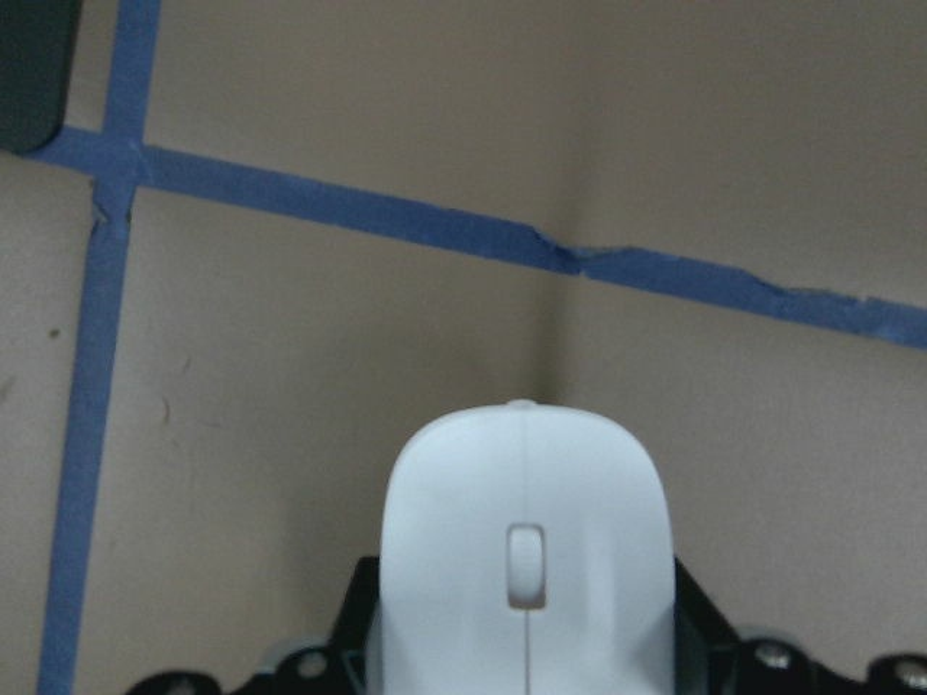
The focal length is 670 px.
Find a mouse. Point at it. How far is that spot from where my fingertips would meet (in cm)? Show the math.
Where the fingertips would meet: at (515, 590), depth ≈ 16.0 cm
Mouse: at (529, 582), depth ≈ 13.1 cm
Ahead = object depth - fingertip depth = 13.1 - 16.0 = -2.9 cm
Right of the fingertips ≈ 0.0 cm
Down from the fingertips ≈ -1.2 cm
Straight-line distance = sqrt(ahead^2 + right^2 + down^2) = sqrt((-2.9)^2 + 0.0^2 + (-1.2)^2) = 3.1 cm
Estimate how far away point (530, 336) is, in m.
0.171
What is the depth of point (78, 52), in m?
0.162
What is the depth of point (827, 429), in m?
0.173
